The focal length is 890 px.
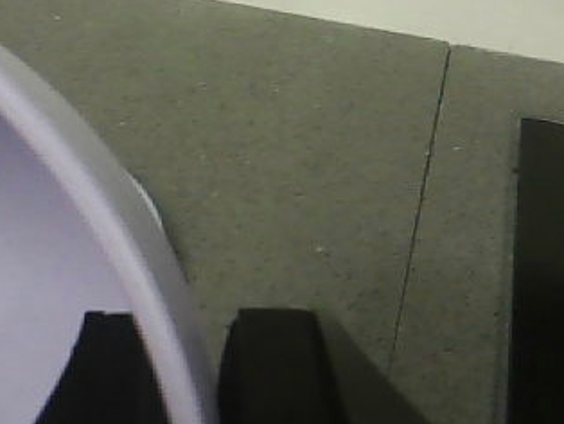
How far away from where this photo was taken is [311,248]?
0.562 meters

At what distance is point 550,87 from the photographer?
73.5 centimetres

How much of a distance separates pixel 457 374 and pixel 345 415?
42.1 cm

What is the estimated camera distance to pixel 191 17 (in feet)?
2.544

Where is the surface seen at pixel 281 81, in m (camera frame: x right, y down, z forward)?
(-0.001, -0.104, 0.706)

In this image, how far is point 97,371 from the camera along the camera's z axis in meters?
0.100

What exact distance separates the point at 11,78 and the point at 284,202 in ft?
1.635

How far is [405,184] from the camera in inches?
24.40

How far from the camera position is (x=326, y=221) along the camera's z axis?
0.582 meters

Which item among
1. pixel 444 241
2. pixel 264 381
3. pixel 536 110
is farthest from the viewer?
pixel 536 110

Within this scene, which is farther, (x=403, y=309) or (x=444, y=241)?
(x=444, y=241)

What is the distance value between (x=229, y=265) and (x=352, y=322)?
0.082 m

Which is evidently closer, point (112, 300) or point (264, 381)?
point (264, 381)

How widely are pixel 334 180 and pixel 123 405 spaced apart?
20.72 inches

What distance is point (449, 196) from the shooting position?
614 mm

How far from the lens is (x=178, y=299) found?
9.3cm

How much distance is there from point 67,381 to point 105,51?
0.650m

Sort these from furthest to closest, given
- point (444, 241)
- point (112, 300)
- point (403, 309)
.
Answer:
1. point (444, 241)
2. point (403, 309)
3. point (112, 300)

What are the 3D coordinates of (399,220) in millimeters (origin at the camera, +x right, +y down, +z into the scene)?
(76, 5, 591)

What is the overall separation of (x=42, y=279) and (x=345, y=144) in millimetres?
515

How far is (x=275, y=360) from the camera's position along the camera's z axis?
0.105m

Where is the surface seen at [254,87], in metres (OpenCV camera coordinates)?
(-0.022, -0.099, 0.696)
